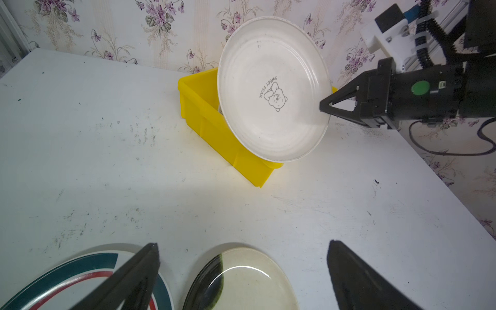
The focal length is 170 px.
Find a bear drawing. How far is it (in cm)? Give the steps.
Pixel: (274, 96)
Edges: (269, 89), (284, 104)
Size in the image = √((284 − 269)² + (104 − 89)²) = 21 px
Real size ≈ 3.4 cm
Distance from the camera = focal length × real size ÷ size in the image = 170 × 3.4 ÷ 21 = 27.5 cm
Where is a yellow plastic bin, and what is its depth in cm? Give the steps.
Pixel: (190, 86)
Edges: (187, 75), (263, 184)
Size in the image = √((263 − 187)² + (184 − 75)²) = 133 px
Real size ≈ 24.4 cm
Distance from the camera = focal length × real size ÷ size in the image = 170 × 24.4 ÷ 133 = 31.2 cm
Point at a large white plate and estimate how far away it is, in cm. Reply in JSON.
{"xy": [272, 75], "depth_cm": 27.9}
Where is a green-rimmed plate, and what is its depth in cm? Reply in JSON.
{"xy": [61, 287], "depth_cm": 19.5}
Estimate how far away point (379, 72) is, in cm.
21.2
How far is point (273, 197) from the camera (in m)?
0.345
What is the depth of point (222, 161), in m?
0.365
